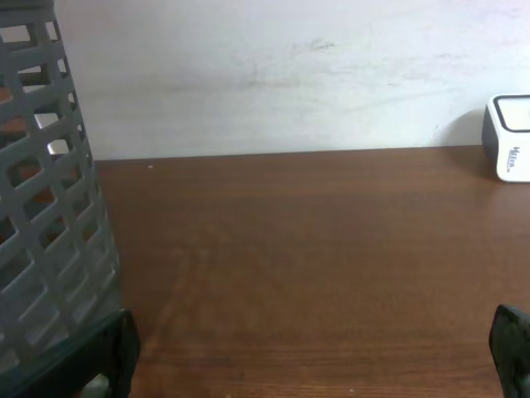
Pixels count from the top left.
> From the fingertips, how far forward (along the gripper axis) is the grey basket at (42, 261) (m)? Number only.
0.115
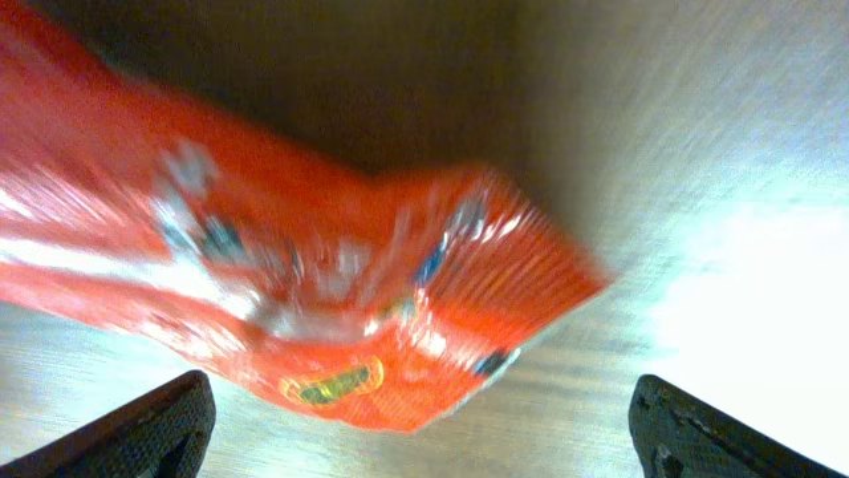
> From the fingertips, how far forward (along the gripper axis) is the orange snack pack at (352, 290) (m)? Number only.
0.013
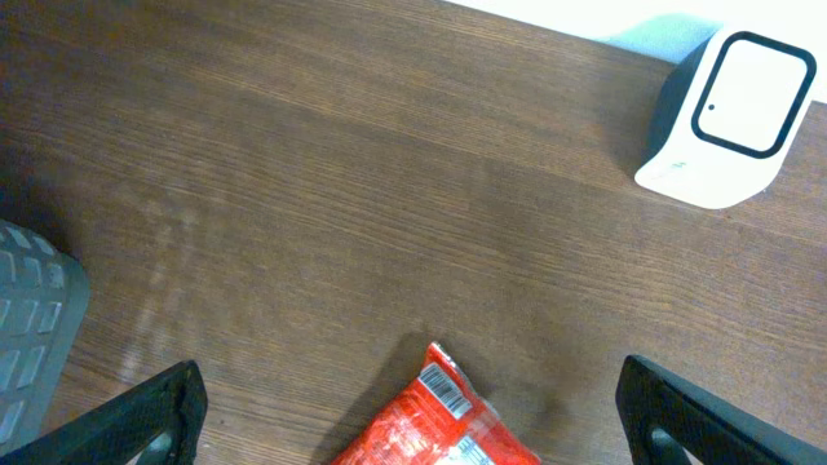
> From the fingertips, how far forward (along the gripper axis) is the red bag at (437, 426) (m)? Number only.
0.136
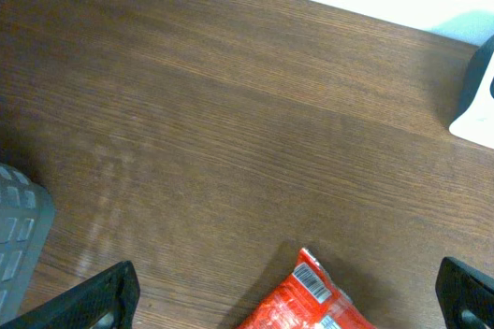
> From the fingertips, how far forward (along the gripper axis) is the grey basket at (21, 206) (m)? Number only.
0.169
